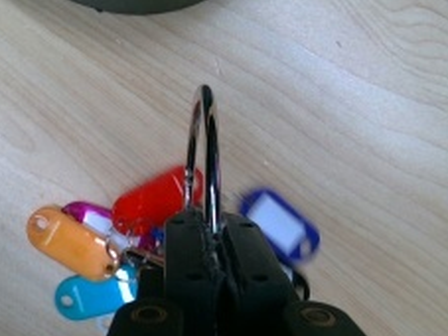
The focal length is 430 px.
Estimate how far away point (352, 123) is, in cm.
20.5
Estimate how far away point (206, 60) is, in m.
0.196
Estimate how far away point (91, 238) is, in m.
0.202
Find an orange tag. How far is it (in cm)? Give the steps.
Position in the image: (70, 244)
Endpoints: (32, 217), (114, 273)
Size in the image = sqrt((114 - 32)**2 + (273 - 217)**2) = 99 px
Actual size ~ 4.7 cm
Distance from the camera = focal length * actual size / size in the image = 430 * 4.7 / 99 = 20.4 cm
